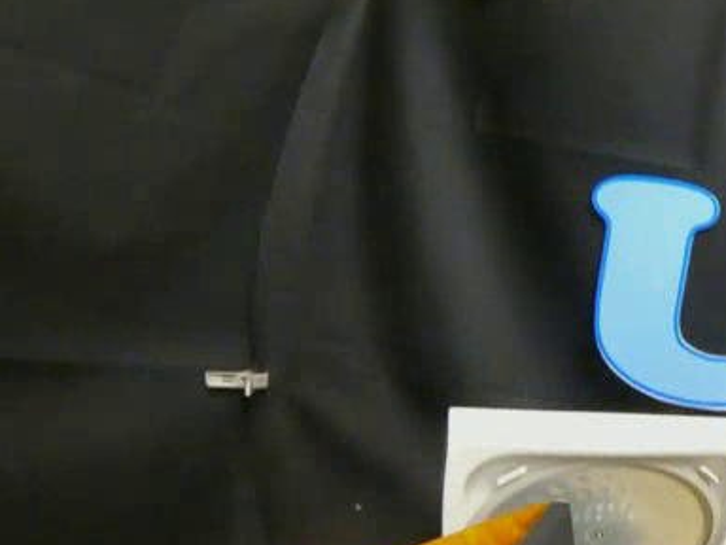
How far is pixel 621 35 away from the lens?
2.231 ft

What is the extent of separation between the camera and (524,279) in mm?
744

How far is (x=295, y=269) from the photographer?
0.952 metres

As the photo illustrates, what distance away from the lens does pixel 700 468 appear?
0.353 metres

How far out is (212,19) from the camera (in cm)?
81.4

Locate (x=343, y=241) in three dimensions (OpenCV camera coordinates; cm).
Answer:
(-3.1, -5.1, 92.3)

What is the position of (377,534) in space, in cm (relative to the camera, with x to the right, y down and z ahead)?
(-2.5, 44.9, 88.3)

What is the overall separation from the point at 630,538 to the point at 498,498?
4.58 inches

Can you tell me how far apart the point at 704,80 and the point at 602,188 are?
0.201m

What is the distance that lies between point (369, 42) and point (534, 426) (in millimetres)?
778

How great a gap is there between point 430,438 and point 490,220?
13.70 inches

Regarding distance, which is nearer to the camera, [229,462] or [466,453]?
[466,453]

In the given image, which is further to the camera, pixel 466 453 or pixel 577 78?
pixel 577 78

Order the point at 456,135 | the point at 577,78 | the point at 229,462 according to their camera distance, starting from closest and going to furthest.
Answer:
the point at 577,78
the point at 456,135
the point at 229,462

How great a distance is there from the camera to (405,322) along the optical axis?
0.853m

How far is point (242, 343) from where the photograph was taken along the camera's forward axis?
37.45 inches

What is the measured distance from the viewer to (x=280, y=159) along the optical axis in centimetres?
95.6

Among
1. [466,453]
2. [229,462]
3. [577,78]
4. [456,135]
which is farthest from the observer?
[229,462]

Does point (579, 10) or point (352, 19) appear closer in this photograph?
point (579, 10)

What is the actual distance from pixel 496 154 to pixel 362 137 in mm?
235

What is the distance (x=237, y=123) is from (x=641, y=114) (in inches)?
23.04

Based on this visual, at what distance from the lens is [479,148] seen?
31.26 inches

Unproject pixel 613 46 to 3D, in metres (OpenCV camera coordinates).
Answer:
(0.302, -0.336, 0.685)
